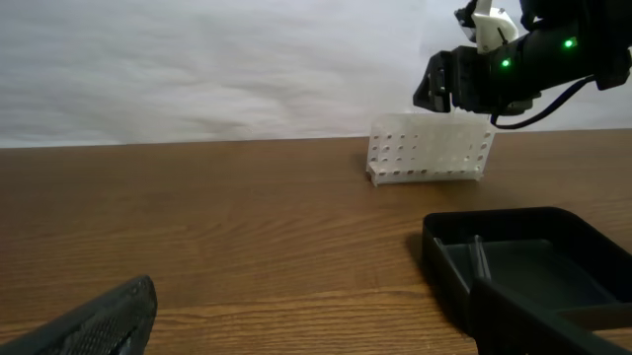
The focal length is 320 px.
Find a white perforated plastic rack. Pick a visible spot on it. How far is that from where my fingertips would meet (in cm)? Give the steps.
Where the fingertips would meet: pixel (310, 296), depth ≈ 9.7 cm
White perforated plastic rack: pixel (429, 147), depth ≈ 47.6 cm
Forward = object depth - fingertip depth = 47.6 - 9.7 = 37.9 cm
Right of the fingertips ≈ 17.7 cm
Down from the fingertips ≈ -8.2 cm
Total distance = √(forward² + right² + down²) = √(37.9² + 17.7² + (-8.2)²) = 42.6 cm
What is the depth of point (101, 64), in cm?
53.0
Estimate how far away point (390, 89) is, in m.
0.615
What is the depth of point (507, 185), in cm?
50.0
